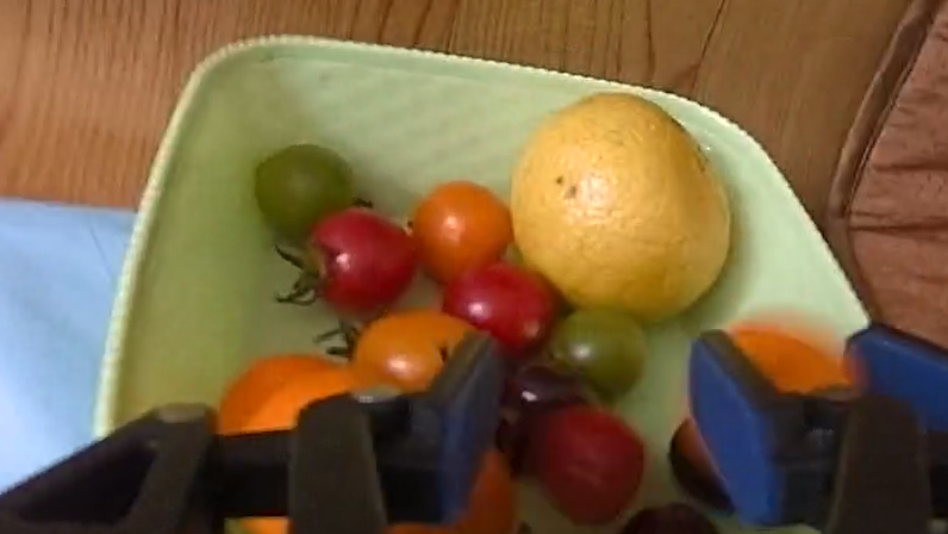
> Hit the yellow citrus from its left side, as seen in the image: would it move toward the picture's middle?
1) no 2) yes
1
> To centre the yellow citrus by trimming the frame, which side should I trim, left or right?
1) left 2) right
1
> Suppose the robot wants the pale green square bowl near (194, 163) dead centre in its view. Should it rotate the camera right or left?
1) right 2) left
2
